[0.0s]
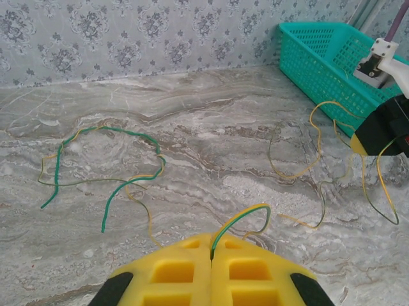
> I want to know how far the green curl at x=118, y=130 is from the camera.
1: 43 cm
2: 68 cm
1: 43 cm
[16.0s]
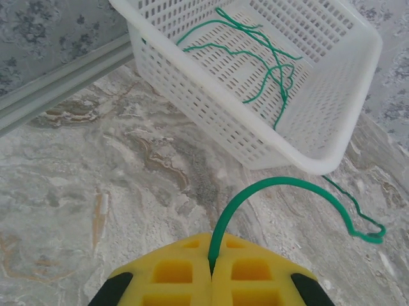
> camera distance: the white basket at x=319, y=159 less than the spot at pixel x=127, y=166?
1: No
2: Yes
2: Yes
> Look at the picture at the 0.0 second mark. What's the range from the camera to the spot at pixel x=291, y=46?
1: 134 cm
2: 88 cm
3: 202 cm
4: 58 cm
4: 58 cm
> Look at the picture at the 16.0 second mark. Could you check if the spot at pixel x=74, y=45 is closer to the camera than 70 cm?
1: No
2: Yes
2: Yes
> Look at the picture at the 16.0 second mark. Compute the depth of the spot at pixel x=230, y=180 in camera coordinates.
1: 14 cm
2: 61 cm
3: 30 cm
3: 30 cm
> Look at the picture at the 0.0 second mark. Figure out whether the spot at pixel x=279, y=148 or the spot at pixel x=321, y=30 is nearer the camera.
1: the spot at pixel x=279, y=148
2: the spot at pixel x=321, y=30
1: the spot at pixel x=279, y=148
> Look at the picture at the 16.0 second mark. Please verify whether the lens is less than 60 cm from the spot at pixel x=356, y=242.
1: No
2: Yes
2: Yes
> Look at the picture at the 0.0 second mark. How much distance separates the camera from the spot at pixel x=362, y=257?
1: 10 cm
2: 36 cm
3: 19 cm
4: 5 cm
2: 36 cm
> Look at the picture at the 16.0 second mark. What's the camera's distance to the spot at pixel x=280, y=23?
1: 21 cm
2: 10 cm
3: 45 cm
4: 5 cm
3: 45 cm
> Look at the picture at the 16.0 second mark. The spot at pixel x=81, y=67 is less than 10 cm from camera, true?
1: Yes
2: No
2: No
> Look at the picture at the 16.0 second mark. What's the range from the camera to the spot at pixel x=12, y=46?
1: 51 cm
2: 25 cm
2: 25 cm
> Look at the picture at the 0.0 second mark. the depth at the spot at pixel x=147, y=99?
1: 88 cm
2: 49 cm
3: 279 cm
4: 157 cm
2: 49 cm
